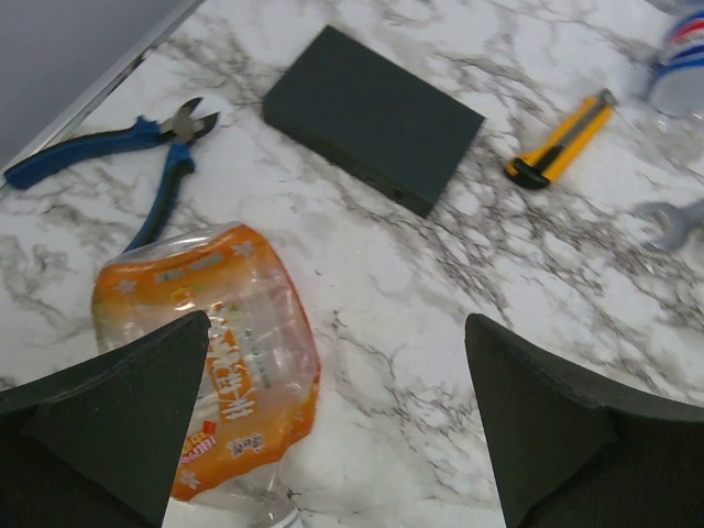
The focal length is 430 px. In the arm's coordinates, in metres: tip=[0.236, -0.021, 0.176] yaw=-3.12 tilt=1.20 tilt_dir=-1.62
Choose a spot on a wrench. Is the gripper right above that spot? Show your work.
Wrench: pixel (680, 220)
Going straight down, the gripper lands at: (311, 363)
Gap right in the image ≈ 0.331 m
Gap up in the image ≈ 0.134 m
Image right, in the arm's axes = (cos(yaw), sin(yaw)) = (cos(-3.12), sin(-3.12)) = (-1.000, -0.022)
Image up, in the arm's axes = (-sin(yaw), cos(yaw)) = (0.022, -1.000)
Move = gap right × image right + gap up × image up = 0.331 × (-1.000, -0.022) + 0.134 × (0.022, -1.000) = (-0.328, -0.141) m
Target = tip + move = (0.236, -0.021) + (-0.328, -0.141) = (-0.092, -0.162) m
Distance to move = √((-0.328)² + (-0.141)²) = 0.357 m
Lined up (within 0.02 m)? 0.357 ≥ 0.02, so no
